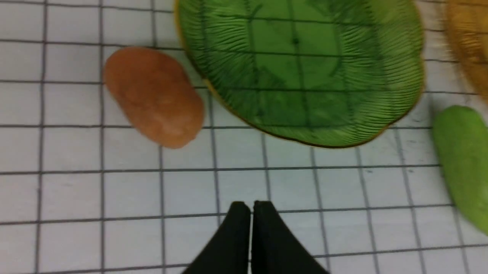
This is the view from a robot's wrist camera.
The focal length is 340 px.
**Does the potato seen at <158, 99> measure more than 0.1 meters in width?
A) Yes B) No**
B

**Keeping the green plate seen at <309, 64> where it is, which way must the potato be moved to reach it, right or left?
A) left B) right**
B

